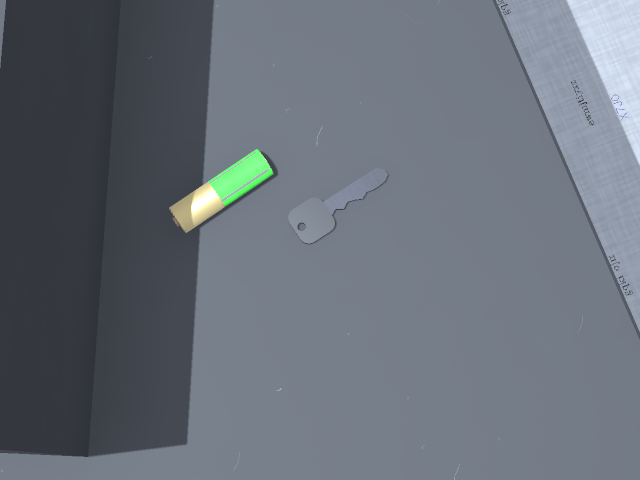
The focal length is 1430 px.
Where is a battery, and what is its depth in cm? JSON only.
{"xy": [221, 191], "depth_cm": 66.2}
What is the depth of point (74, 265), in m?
0.603
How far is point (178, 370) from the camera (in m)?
0.663
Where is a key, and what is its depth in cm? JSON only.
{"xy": [324, 211], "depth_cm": 67.2}
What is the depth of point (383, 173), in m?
0.675
